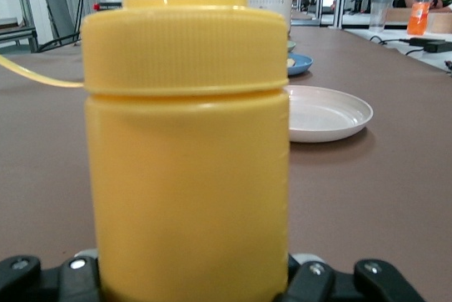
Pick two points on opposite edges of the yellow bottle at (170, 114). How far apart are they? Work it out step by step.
Actual size ≈ 5.3 cm
Opposite edges: (86, 117), (288, 112)
Size in the image = √((288 - 86)² + (117 - 112)²) = 202 px
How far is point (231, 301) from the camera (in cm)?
8.3
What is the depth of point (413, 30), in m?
1.55
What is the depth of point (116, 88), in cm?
7.6
